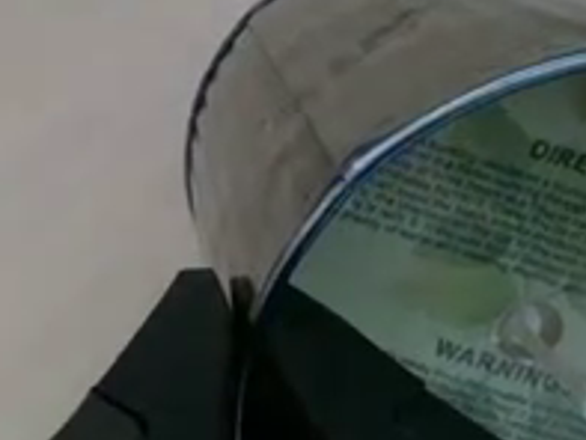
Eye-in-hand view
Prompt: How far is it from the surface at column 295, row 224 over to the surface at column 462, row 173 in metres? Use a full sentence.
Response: Taking depth into account, the surface at column 295, row 224 and the surface at column 462, row 173 are 0.047 m apart.

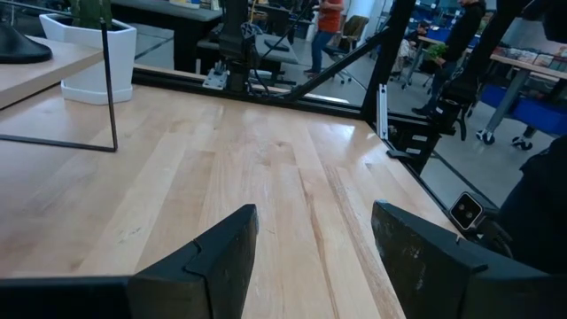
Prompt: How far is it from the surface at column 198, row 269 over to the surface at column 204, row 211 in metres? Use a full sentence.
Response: Taking depth into account, the surface at column 198, row 269 and the surface at column 204, row 211 are 0.310 m apart.

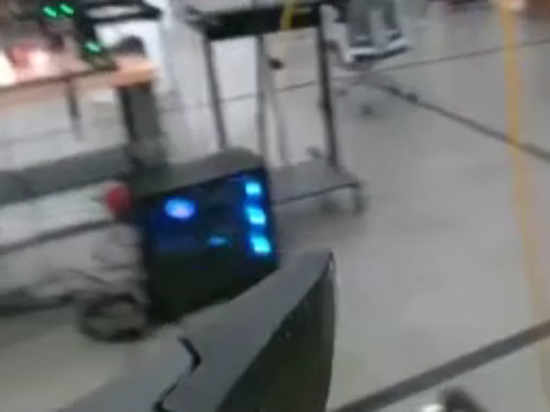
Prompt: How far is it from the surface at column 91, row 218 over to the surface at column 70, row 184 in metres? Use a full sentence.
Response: Taking depth into account, the surface at column 91, row 218 and the surface at column 70, row 184 are 0.239 m apart.

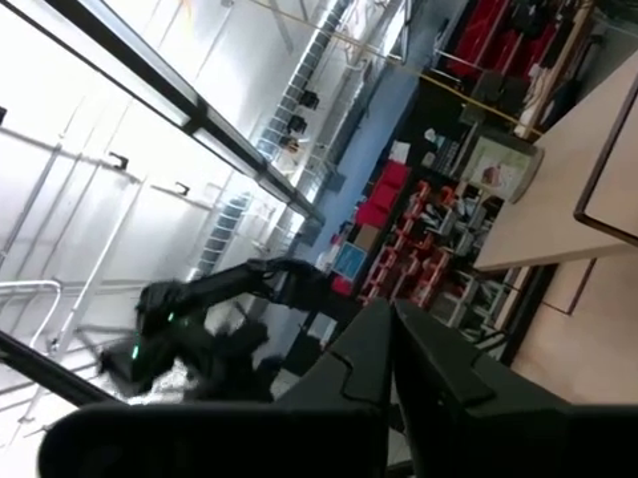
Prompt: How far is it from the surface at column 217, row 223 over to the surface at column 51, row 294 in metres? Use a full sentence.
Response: Taking depth into account, the surface at column 217, row 223 and the surface at column 51, row 294 are 1.507 m apart.

